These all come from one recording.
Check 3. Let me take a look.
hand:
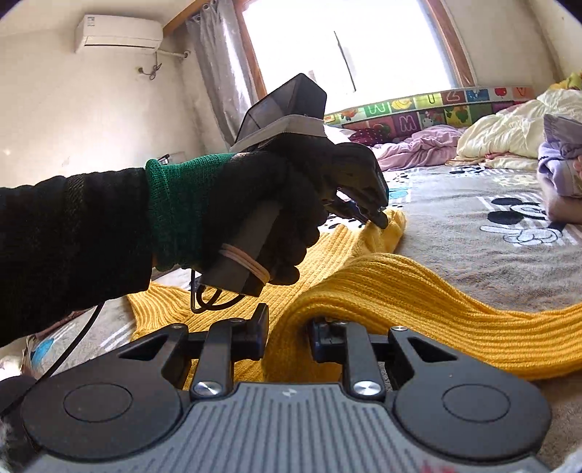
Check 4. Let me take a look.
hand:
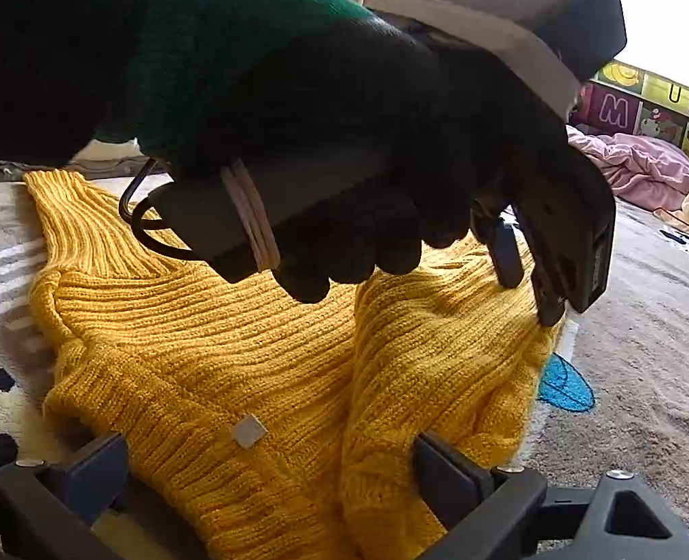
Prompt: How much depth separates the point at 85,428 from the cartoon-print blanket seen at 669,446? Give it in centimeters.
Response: 5.8 centimeters more distance.

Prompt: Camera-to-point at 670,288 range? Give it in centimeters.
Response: Close to 49.2 centimeters.

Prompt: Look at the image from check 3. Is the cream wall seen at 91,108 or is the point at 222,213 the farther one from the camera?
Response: It would be the cream wall seen at 91,108.

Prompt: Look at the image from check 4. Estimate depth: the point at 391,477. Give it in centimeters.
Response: About 13.8 centimeters.

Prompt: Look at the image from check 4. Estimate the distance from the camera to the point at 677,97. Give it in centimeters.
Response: I'd estimate 132.3 centimeters.

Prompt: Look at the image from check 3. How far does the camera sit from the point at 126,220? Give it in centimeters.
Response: Roughly 13.2 centimeters.

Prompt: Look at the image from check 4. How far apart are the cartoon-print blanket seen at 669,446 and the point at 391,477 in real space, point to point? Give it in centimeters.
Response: They're about 18.1 centimeters apart.

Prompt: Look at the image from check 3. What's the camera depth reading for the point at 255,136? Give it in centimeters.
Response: Roughly 19.3 centimeters.

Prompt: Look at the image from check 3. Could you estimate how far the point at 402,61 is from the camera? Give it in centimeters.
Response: Roughly 138.5 centimeters from the viewpoint.

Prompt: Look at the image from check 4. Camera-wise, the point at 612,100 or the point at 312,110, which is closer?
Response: Pretty sure it's the point at 312,110.

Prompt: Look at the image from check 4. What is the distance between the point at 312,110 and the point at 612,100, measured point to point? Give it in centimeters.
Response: I'd say 171.5 centimeters.

